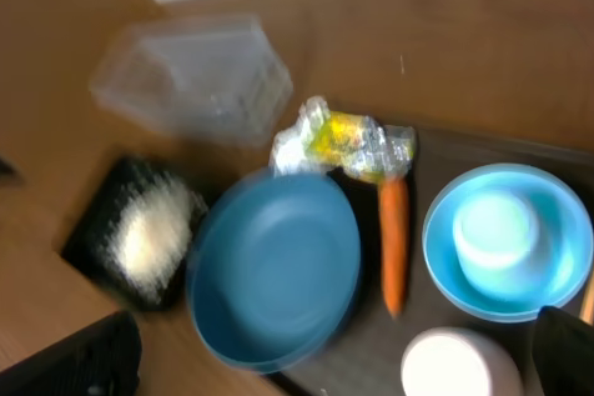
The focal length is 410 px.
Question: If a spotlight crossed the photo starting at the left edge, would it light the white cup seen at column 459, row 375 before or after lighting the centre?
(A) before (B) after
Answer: (B) after

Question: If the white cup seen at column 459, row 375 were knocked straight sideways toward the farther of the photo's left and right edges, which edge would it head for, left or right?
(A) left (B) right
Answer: (A) left

